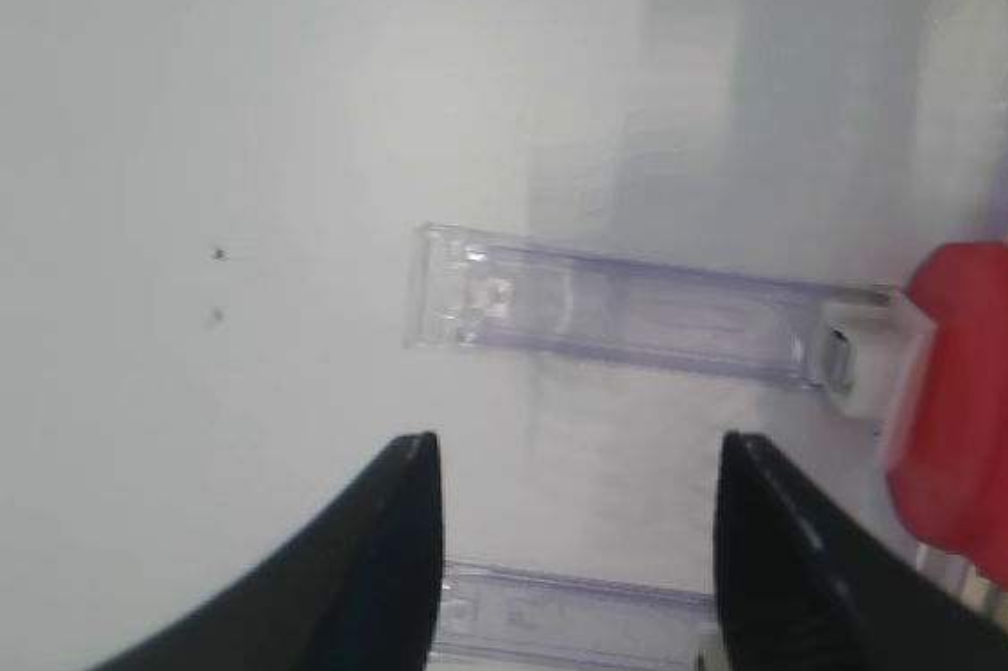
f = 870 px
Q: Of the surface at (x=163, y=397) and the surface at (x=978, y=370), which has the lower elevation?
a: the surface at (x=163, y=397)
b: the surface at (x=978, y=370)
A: a
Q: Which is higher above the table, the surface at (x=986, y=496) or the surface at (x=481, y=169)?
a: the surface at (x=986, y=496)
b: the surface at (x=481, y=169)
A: a
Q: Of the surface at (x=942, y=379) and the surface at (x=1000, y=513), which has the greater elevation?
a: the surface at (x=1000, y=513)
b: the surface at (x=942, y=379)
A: a
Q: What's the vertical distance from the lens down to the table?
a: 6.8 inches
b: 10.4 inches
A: b
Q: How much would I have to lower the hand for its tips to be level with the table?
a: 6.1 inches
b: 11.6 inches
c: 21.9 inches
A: a
